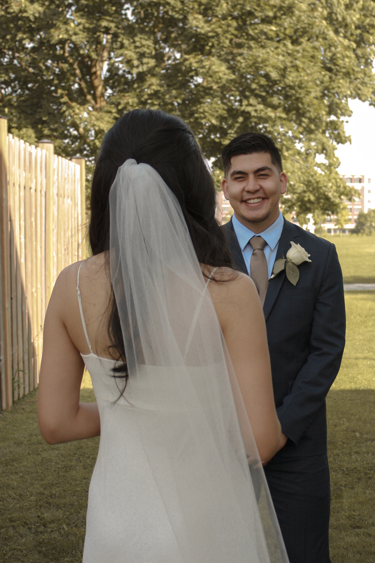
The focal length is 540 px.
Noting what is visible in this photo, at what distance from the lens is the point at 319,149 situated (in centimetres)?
1709

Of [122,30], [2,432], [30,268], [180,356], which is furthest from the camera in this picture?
[122,30]

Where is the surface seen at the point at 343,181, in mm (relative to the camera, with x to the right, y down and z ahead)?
(5153, -3319, 17938)

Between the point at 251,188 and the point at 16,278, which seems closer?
the point at 251,188

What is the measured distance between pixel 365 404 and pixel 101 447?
5782 mm

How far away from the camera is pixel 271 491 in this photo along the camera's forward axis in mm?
2543

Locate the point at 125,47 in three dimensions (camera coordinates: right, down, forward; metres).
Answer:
(-1.70, -6.47, 14.98)

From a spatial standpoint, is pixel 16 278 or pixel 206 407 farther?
pixel 16 278

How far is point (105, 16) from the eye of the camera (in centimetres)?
1488

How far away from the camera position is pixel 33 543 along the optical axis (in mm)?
3750

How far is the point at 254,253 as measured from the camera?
2844 millimetres

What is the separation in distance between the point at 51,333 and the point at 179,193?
1.80 ft

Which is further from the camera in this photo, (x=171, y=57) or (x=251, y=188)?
(x=171, y=57)

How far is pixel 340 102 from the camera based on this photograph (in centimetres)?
1697

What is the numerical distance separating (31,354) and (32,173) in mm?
2266

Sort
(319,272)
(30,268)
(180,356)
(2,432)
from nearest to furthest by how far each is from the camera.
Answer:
(180,356) → (319,272) → (2,432) → (30,268)

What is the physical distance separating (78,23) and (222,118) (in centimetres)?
474

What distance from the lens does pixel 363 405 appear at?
21.9 ft

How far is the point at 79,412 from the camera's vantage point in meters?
1.69

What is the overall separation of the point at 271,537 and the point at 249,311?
2.33 feet

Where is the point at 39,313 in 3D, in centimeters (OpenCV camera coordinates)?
(-196, 43, 717)

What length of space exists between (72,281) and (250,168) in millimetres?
1672

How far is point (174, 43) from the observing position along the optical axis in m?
16.0
